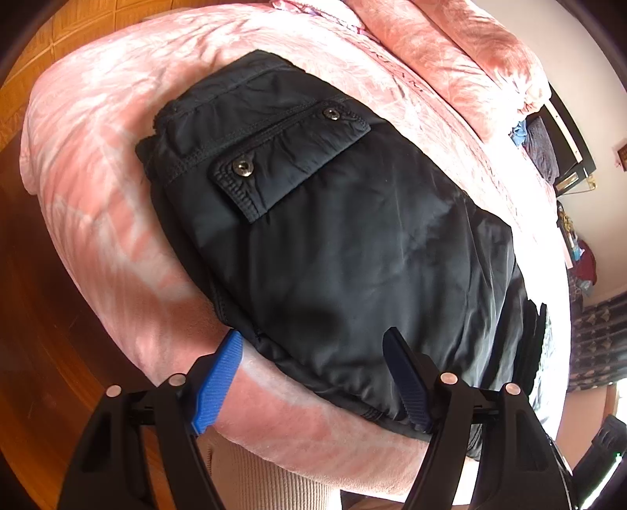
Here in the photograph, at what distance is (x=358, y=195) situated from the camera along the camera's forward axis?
0.14 metres

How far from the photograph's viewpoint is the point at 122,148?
0.398ft

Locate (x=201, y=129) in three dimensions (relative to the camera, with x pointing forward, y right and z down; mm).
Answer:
(114, -65, -80)

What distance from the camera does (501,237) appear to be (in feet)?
0.67

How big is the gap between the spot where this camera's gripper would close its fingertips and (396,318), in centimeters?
5.0

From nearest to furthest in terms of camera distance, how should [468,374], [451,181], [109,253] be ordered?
1. [109,253]
2. [468,374]
3. [451,181]

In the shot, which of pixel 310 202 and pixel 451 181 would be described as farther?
pixel 451 181

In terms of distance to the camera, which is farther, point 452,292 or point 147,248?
point 452,292

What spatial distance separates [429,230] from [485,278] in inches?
3.08

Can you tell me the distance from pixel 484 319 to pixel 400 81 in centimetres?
46.5

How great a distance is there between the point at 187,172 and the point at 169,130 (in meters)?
0.04

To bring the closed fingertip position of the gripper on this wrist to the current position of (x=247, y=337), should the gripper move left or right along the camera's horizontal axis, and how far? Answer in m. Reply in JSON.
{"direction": "left", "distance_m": 0.032}

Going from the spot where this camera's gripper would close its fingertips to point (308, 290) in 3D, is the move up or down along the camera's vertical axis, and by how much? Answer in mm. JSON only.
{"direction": "up", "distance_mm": 23}

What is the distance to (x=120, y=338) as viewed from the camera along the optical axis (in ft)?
0.32

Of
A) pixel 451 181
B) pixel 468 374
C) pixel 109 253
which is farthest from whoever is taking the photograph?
pixel 451 181

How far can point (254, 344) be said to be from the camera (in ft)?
0.37

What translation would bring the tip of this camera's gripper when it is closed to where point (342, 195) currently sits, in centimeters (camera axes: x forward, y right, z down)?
(0.4, 1.8, -7.6)

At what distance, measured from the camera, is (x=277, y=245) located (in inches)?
4.62

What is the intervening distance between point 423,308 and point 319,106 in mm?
156

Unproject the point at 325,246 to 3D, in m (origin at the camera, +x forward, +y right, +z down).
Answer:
(0.126, 0.007, -0.011)

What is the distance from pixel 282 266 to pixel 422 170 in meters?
0.14

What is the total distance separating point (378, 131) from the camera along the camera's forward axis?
0.521 ft

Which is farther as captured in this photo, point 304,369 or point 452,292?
point 452,292

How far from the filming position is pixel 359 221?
0.14 meters

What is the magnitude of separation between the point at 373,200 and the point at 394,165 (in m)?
0.04

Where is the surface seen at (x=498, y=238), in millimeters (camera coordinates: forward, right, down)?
(203, 202, -31)

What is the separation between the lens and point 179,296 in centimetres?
11.5
